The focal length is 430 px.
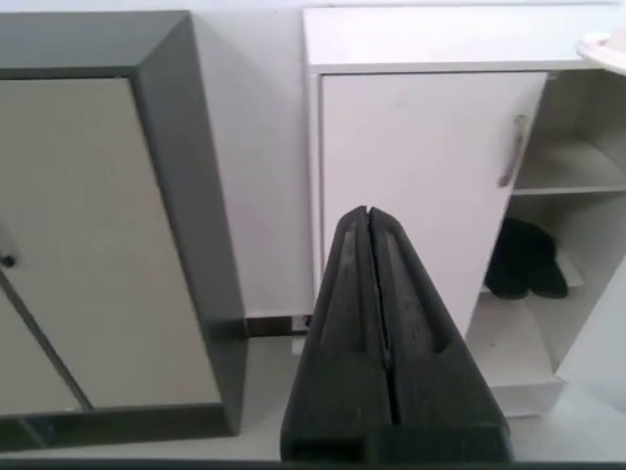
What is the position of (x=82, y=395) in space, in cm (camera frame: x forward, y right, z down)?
(72.2, -37.8, 26.4)

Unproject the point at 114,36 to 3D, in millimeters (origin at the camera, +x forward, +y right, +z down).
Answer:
(475, -212, -213)

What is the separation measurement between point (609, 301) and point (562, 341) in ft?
0.50

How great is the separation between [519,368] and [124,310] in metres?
0.69

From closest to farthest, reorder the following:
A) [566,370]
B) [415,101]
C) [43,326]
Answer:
[415,101]
[43,326]
[566,370]

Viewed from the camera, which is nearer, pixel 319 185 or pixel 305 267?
pixel 319 185

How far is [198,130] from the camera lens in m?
0.62

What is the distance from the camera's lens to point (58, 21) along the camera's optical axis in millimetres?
536

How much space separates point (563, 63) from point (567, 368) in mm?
575

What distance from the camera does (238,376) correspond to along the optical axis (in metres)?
0.86

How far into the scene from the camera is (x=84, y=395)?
724 millimetres

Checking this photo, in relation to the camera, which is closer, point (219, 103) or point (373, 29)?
point (373, 29)

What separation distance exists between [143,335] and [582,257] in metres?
0.70

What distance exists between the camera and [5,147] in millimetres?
442

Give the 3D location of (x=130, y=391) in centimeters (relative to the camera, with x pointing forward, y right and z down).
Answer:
(72.0, -29.9, 25.7)

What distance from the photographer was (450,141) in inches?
17.79

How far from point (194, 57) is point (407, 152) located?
34.6cm

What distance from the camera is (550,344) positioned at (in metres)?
0.81

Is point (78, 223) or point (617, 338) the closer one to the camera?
point (78, 223)

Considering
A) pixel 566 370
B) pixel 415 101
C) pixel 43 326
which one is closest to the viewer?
pixel 415 101

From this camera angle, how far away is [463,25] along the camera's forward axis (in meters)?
0.51

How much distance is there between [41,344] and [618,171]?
2.841 feet

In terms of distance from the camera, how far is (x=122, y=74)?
0.40m
